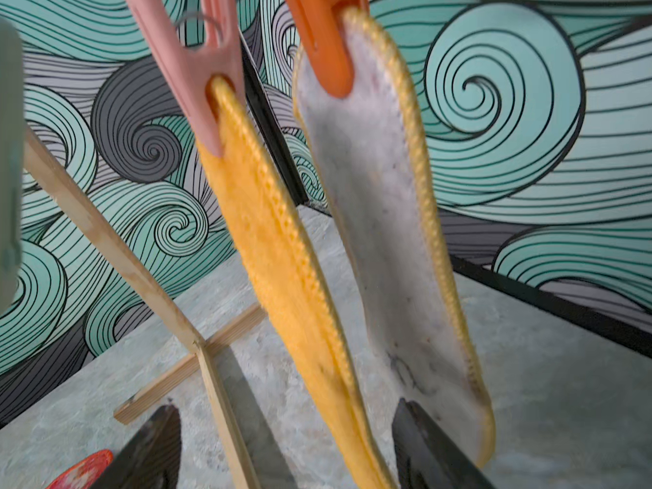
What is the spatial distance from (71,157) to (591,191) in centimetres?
67.7

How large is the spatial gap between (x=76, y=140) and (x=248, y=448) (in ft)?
1.72

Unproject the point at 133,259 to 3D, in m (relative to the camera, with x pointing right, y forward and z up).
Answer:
(-0.207, 0.328, -0.015)

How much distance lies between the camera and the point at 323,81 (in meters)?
0.11

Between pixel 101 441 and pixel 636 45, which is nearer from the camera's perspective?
pixel 636 45

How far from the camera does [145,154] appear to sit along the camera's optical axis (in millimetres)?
569

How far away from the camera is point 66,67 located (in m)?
0.47

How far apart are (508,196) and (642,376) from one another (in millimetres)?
165

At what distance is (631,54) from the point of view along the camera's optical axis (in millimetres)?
238

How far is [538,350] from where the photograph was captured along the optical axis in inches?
12.58

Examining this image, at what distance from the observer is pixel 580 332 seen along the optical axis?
1.049ft

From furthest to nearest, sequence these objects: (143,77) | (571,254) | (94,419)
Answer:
(143,77), (94,419), (571,254)

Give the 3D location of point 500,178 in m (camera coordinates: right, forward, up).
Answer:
(0.163, 0.346, 0.058)

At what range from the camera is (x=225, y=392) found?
400 mm

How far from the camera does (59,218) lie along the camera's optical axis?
20.17 inches

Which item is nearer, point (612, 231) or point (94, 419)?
point (612, 231)

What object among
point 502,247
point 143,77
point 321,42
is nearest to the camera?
point 321,42

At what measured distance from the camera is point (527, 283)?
1.266 ft

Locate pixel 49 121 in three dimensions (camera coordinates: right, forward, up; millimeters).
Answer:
(-445, 477, 185)

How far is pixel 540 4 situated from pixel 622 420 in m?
0.28

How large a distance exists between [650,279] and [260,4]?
58.7cm

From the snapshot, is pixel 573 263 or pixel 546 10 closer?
pixel 546 10

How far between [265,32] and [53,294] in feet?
1.89
